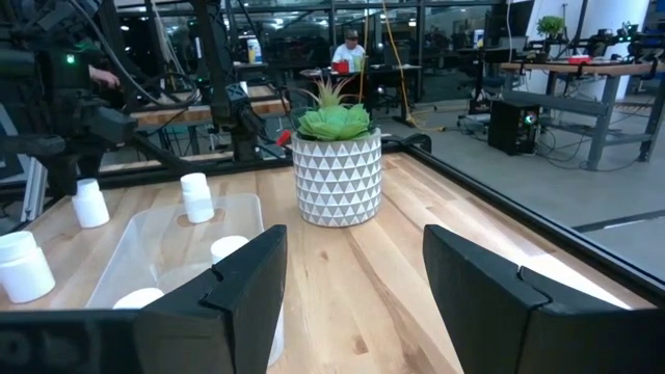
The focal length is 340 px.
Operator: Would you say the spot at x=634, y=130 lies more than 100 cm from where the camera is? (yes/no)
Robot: yes
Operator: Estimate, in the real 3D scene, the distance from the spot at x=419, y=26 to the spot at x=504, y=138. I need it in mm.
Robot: ~1804 mm
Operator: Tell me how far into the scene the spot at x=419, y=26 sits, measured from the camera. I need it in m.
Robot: ~4.083 m
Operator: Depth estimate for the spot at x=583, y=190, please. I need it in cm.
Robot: ~244.2 cm
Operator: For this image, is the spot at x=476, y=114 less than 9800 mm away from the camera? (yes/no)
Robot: yes
